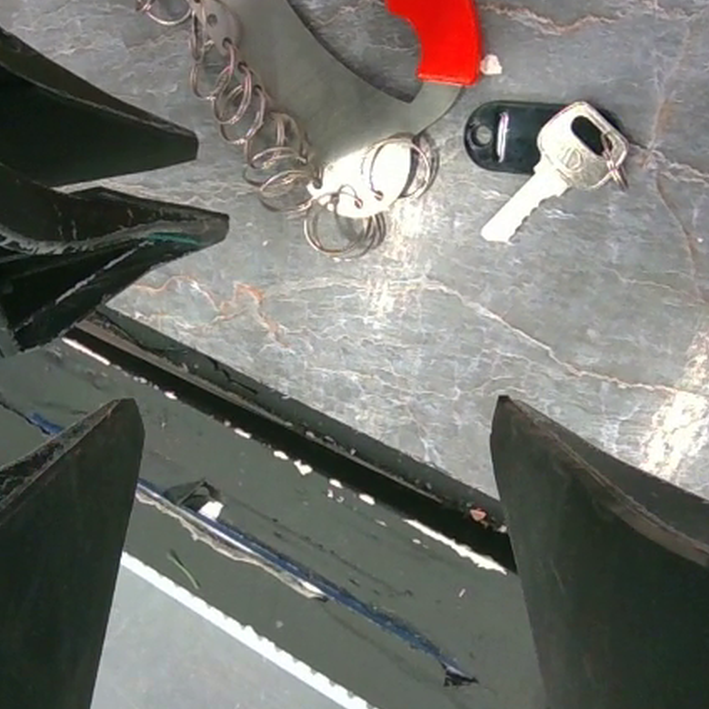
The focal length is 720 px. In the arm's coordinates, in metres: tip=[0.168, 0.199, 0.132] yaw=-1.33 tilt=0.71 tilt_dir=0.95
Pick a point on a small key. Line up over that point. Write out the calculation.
Small key: at (581, 141)
Spot straight below the gripper: (490, 271)
Offset right in the picture ≈ 0.026 m
Offset up in the picture ≈ 0.046 m
Picture right, in the arm's axes = (cos(yaw), sin(yaw)) = (cos(-1.33), sin(-1.33)) = (0.238, -0.971)
Picture up, in the arm's axes = (-sin(yaw), cos(yaw)) = (0.971, 0.238)
Move = offset right × picture right + offset up × picture up = 0.026 × (0.238, -0.971) + 0.046 × (0.971, 0.238) = (0.051, -0.014) m
Target = tip + move = (0.168, 0.199) + (0.051, -0.014) = (0.219, 0.185) m
Distance to move = √(0.051² + (-0.014)²) = 0.053 m
Lined up already (within 0.02 m)? 0.053 ≥ 0.02, so no
